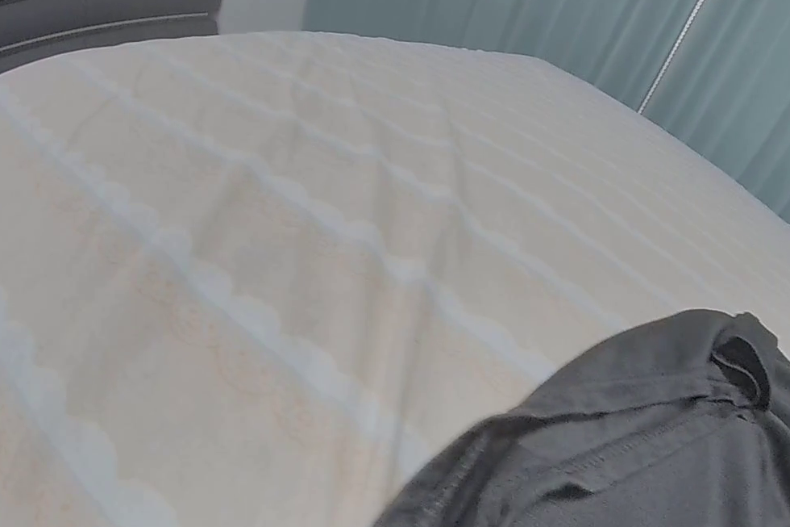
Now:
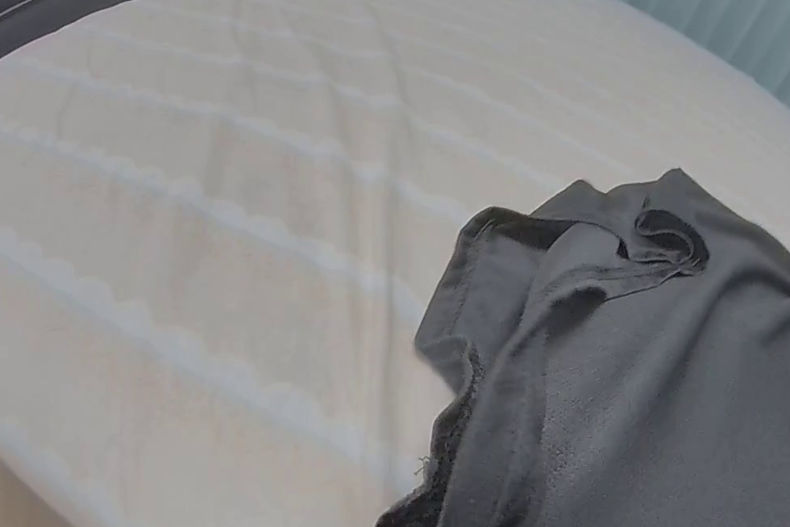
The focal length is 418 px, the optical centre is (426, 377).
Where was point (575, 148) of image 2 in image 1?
[636, 282]
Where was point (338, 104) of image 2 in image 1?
[384, 185]
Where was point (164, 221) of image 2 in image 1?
[131, 275]
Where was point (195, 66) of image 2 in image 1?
[240, 111]
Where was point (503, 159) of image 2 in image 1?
[565, 286]
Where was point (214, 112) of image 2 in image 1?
[241, 162]
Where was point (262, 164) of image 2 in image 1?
[274, 233]
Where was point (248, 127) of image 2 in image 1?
[273, 186]
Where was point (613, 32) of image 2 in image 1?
[677, 171]
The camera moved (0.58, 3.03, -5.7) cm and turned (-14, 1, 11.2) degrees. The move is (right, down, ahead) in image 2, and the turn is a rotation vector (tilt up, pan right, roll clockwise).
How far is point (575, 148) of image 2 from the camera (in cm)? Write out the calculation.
Match in image 1: (636, 282)
Lens distortion: too large to triangulate
Depth by eye: about 30.1 cm
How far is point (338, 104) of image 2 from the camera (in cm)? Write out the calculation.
Match in image 1: (384, 185)
Lens distortion: too large to triangulate
Depth by eye: about 25.9 cm
